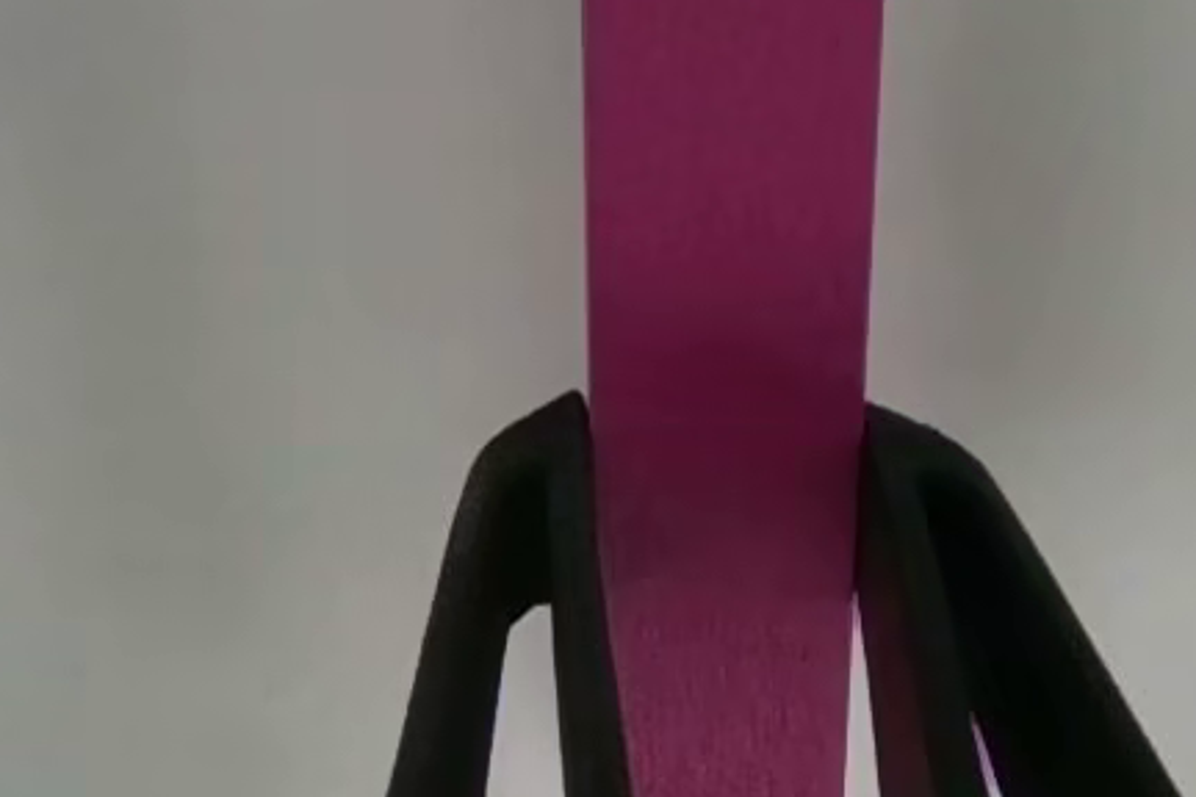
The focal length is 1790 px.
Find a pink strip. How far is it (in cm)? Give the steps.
Location: (735, 26)
Edge pixels: (593, 380), (862, 380)
Apparent span = 862 − 593 = 269 px
Physical span ≈ 1.8 cm
Distance from the camera = focal length × physical span / apparent span = 1790 × 1.8 / 269 = 12.0 cm
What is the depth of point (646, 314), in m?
0.118
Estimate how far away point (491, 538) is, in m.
0.114
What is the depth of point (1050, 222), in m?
0.177
